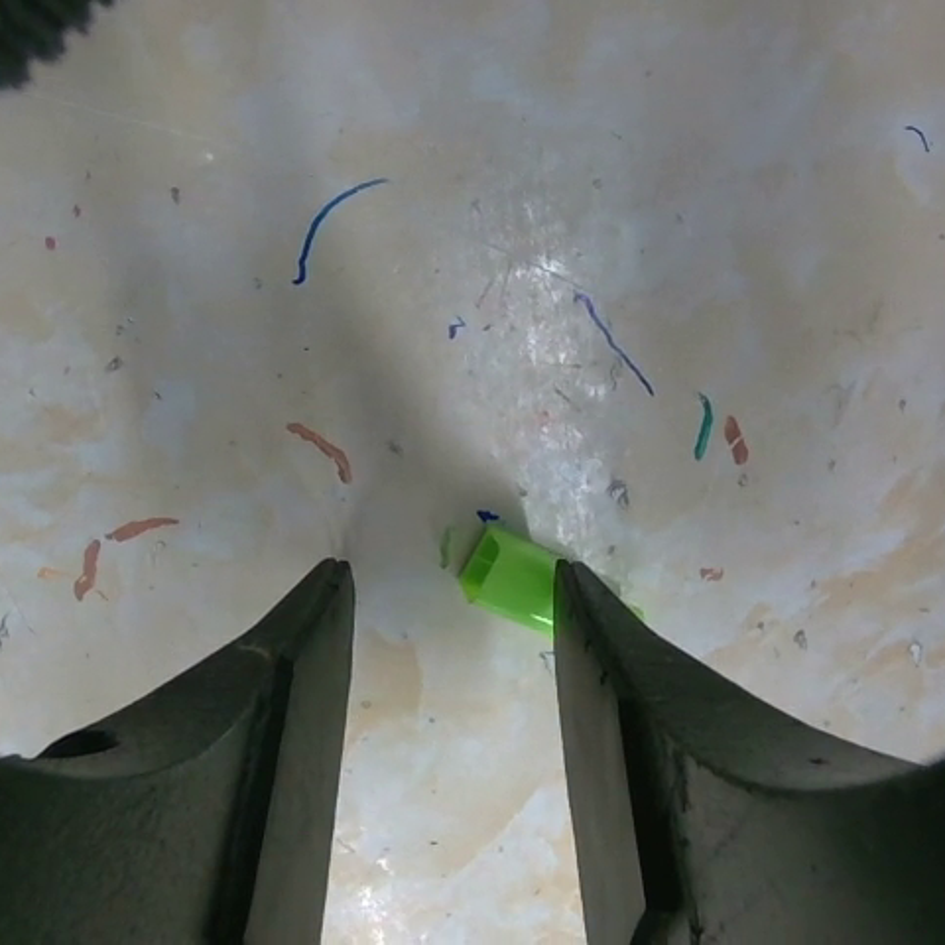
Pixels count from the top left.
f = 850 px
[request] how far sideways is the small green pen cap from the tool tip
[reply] 0.9 centimetres to the right
